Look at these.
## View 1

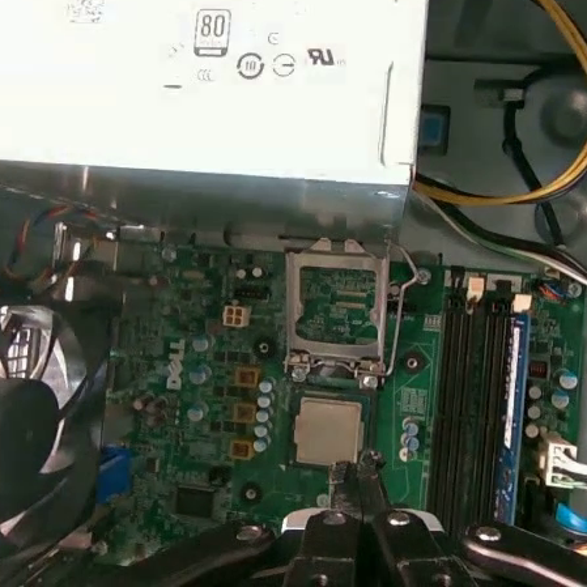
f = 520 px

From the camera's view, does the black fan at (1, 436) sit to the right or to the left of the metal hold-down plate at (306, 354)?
left
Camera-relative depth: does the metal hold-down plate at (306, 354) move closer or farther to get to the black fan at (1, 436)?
closer
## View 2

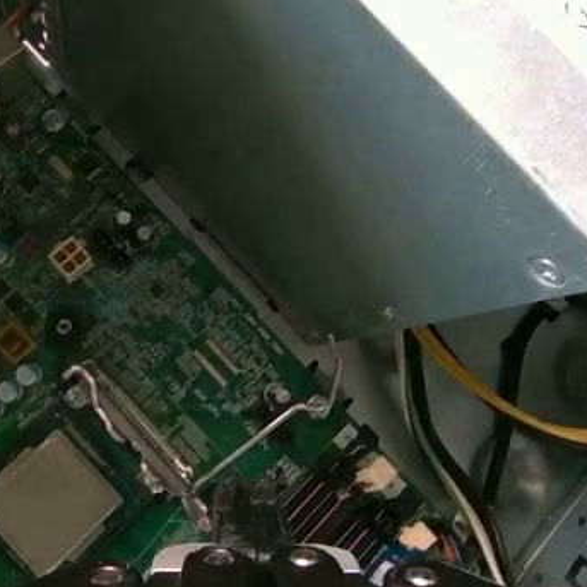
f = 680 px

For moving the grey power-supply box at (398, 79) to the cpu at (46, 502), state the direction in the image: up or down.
down
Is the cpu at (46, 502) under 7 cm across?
Yes
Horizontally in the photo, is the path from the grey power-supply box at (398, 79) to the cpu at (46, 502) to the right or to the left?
left
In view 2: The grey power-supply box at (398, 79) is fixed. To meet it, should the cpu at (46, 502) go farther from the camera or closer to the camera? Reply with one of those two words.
closer
